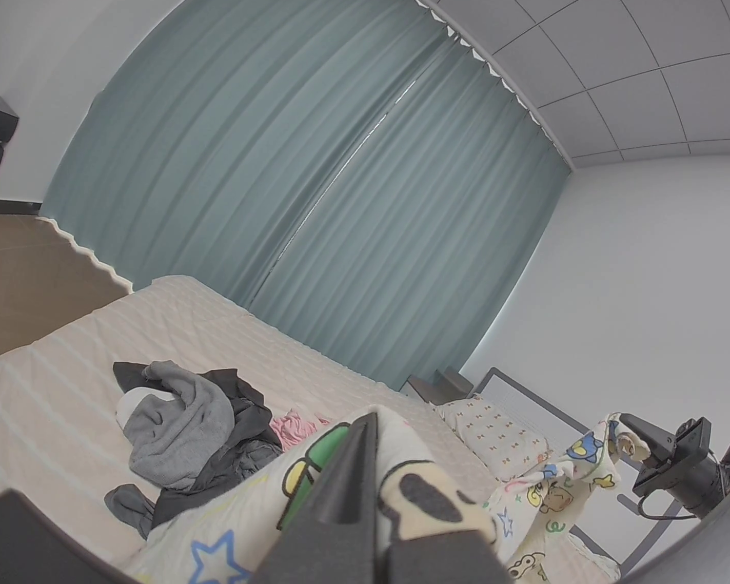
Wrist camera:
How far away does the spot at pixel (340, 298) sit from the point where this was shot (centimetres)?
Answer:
Its depth is about 168.4 centimetres.
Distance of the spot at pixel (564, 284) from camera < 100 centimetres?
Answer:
no
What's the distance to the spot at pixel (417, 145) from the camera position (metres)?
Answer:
Somewhere near 1.601 metres.
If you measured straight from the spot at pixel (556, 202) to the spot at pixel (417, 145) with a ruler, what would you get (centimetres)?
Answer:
~150.3 centimetres
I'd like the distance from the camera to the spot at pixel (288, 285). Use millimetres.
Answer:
About 1583 millimetres.
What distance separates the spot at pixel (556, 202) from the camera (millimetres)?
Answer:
Approximately 2032 millimetres.
